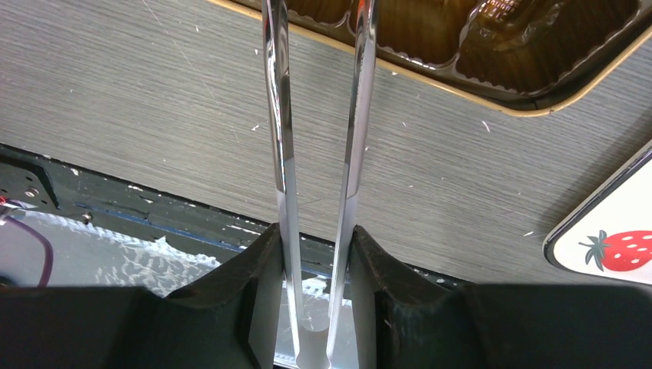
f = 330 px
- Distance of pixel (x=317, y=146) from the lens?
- 0.238 m.
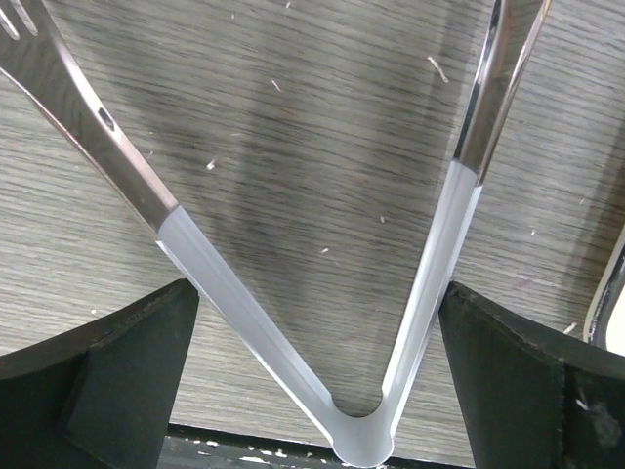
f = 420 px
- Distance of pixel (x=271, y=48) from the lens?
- 0.123 m.
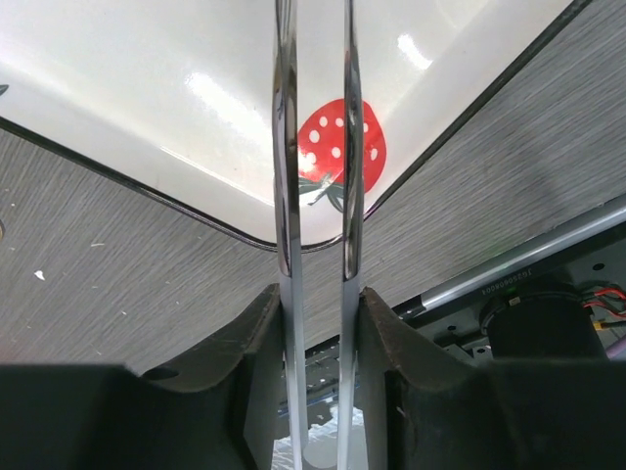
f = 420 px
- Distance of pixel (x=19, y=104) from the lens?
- 0.197 m.
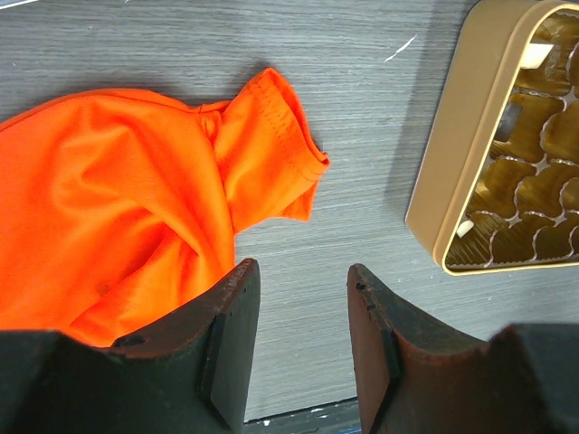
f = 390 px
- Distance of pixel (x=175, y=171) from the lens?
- 0.231 m.
